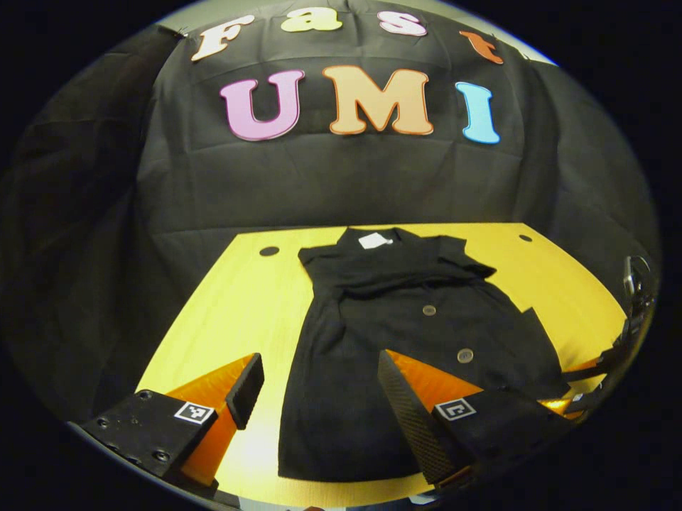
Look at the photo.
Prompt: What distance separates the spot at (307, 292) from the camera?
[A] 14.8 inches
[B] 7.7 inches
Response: [A]

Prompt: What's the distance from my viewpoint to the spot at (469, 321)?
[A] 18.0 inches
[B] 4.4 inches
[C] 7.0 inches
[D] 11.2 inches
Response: [D]

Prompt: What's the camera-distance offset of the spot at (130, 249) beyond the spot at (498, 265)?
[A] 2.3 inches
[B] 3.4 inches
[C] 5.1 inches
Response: [B]

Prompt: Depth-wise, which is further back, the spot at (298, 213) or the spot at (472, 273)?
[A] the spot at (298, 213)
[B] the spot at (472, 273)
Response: [A]

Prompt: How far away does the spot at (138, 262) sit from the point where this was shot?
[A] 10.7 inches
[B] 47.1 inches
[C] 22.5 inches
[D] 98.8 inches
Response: [C]

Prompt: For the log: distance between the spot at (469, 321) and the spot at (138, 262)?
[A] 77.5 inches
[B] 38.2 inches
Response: [B]

